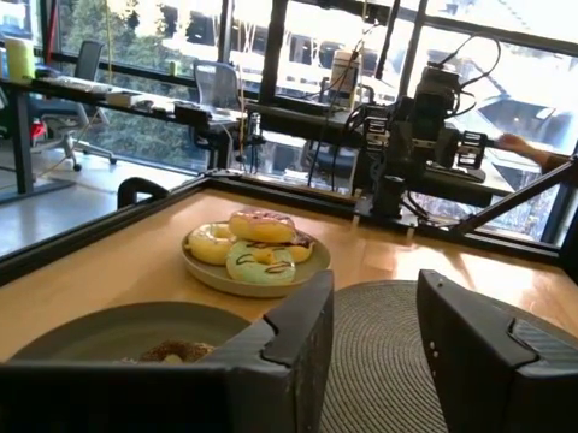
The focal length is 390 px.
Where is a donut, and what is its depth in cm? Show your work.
Position in the image: (260, 265)
Edges: (227, 258), (296, 269)
Apparent size = √((296 − 227)² + (269 − 258)²) = 70 px
True size ≈ 8.0 cm
Distance = focal length × true size / apparent size = 390 × 8.0 / 70 = 44.6 cm
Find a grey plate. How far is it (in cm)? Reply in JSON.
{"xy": [113, 334], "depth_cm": 33.2}
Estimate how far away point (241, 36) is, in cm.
296.5
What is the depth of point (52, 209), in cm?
270.4
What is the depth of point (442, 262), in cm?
63.6
